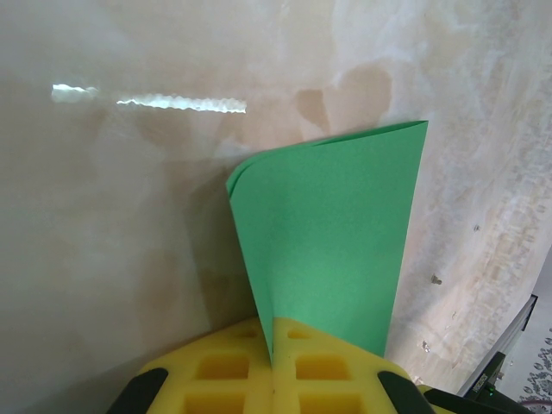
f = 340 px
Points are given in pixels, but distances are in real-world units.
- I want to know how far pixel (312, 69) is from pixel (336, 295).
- 6.7 cm.
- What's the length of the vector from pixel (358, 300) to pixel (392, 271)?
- 2.2 cm.
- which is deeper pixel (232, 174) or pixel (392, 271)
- Pixel (392, 271).
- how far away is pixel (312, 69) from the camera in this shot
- 7.5 cm.
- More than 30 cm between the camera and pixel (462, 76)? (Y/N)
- N.
